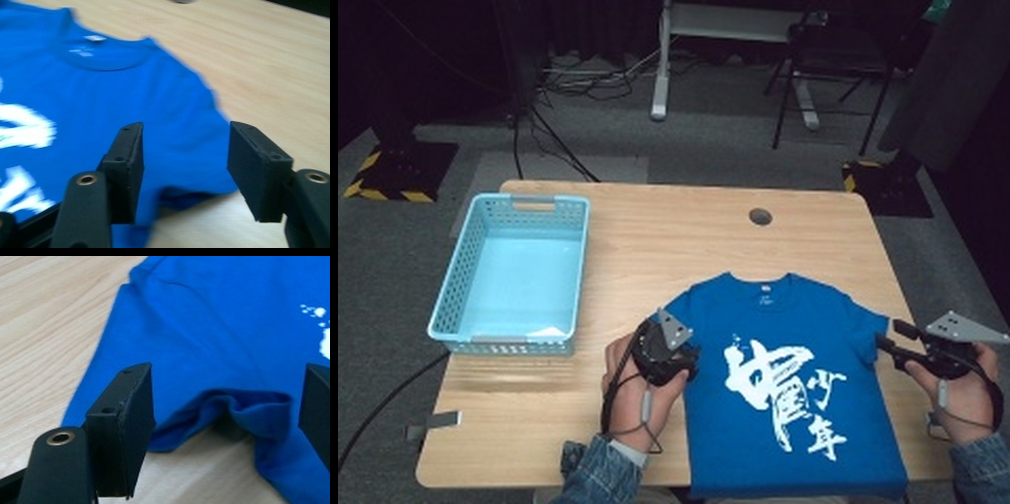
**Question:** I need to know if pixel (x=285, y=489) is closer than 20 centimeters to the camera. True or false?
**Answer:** true

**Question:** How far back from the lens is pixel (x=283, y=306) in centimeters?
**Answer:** roughly 17.7 centimeters

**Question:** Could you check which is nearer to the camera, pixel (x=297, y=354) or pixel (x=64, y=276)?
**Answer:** pixel (x=297, y=354)

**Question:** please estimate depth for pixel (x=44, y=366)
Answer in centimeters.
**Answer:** roughly 18.4 centimeters

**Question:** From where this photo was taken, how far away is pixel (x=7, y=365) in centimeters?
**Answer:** roughly 18.9 centimeters

